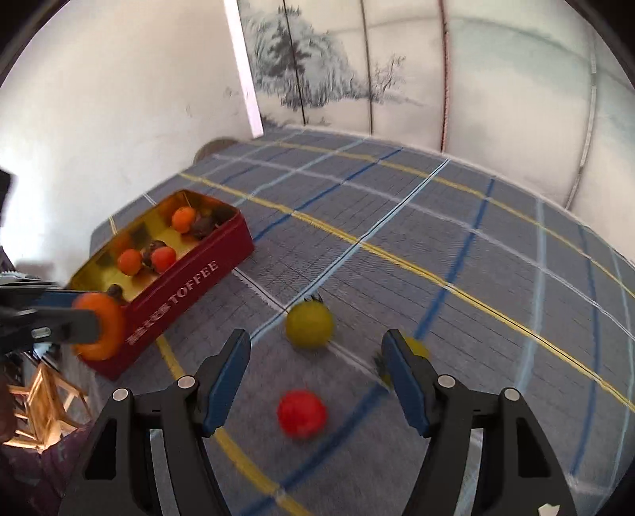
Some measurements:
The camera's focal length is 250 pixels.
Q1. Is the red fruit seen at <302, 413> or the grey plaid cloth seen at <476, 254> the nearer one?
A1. red fruit

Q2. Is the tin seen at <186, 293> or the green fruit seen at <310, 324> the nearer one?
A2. green fruit

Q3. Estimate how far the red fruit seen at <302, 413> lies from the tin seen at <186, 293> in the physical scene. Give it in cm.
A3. 15.9

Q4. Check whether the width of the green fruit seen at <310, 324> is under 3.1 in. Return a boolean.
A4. true

